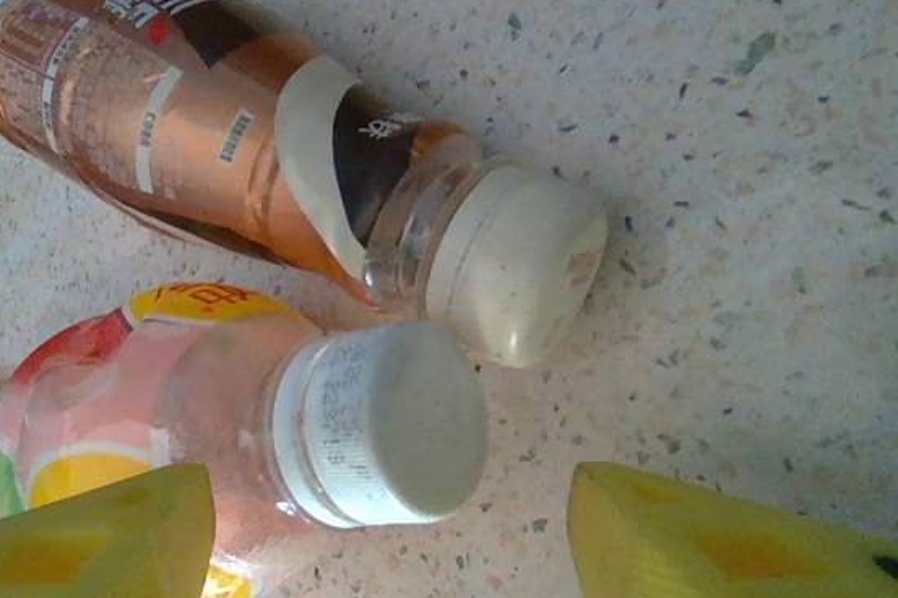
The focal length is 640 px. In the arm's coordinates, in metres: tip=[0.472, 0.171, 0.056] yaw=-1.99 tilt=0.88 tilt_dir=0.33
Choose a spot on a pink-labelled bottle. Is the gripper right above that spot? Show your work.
Pink-labelled bottle: pixel (322, 433)
Going straight down, the gripper lands at: (390, 496)
Error right in the image ≈ -0.003 m
Error up in the image ≈ 0.010 m
Image right, in the arm's axes = (cos(yaw), sin(yaw)) = (cos(-1.99), sin(-1.99)) = (-0.407, -0.913)
Image up, in the arm's axes = (-sin(yaw), cos(yaw)) = (0.913, -0.407)
Move = error right · image right + error up · image up = -0.003 · (-0.407, -0.913) + 0.010 · (0.913, -0.407) = (0.010, -0.001) m
New position = tip + move = (0.472, 0.171) + (0.010, -0.001) = (0.482, 0.170) m
Length of the move = √(0.010² + (-0.001)²) = 0.010 m
Lined up (within 0.02 m)? 0.010 < 0.02, so yes
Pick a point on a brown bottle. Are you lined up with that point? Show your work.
Brown bottle: pixel (171, 95)
Going straight down, the gripper lands at: (390, 496)
Error right in the image ≈ -0.043 m
Error up in the image ≈ 0.070 m
Image right, in the arm's axes = (cos(yaw), sin(yaw)) = (cos(-1.99), sin(-1.99)) = (-0.407, -0.913)
Image up, in the arm's axes = (-sin(yaw), cos(yaw)) = (0.913, -0.407)
Move = error right · image right + error up · image up = -0.043 · (-0.407, -0.913) + 0.070 · (0.913, -0.407) = (0.081, 0.011) m
New position = tip + move = (0.472, 0.171) + (0.081, 0.011) = (0.553, 0.182) m
Length of the move = √(0.081² + 0.011²) = 0.082 m
Lined up (within 0.02 m)? 0.082 ≥ 0.02, so no
